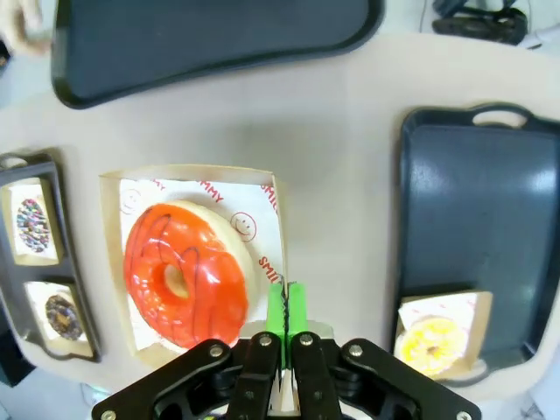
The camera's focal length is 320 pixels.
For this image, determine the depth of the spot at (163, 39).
0.353 m
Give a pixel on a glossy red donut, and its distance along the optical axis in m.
(185, 274), 0.161 m
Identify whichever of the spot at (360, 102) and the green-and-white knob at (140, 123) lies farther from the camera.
not in frame
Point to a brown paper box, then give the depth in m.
(262, 187), 0.159 m
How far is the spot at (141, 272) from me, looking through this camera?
0.171 m
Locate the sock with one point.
no sock visible
